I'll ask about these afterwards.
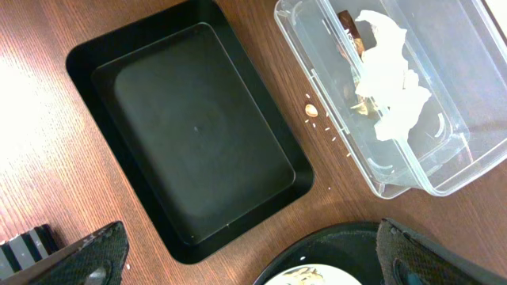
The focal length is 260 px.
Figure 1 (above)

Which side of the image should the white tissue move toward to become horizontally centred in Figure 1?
Left.

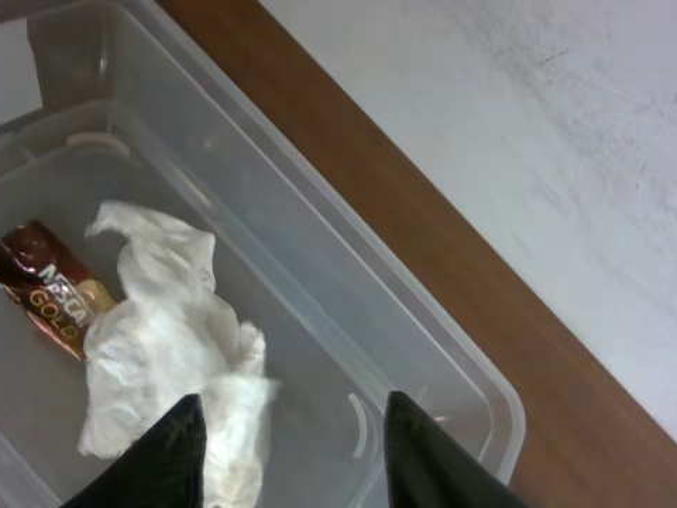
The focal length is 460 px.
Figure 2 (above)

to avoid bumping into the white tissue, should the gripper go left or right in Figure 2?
Right.

